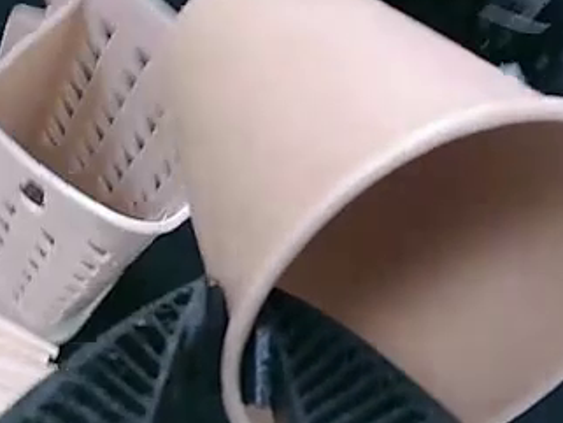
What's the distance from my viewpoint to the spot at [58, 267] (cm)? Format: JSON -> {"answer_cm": 29.1}
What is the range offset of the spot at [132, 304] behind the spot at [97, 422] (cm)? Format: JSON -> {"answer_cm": 28.2}
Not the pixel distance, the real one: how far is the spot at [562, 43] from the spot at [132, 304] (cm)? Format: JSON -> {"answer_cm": 79.7}
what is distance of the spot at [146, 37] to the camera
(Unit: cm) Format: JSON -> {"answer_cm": 27.4}
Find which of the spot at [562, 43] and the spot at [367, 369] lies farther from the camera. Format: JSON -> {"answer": "spot at [562, 43]"}
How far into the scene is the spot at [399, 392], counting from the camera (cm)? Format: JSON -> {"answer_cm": 10.1}
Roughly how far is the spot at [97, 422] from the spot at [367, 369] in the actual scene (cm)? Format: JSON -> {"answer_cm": 3.5}
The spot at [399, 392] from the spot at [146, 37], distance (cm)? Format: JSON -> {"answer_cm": 20.1}
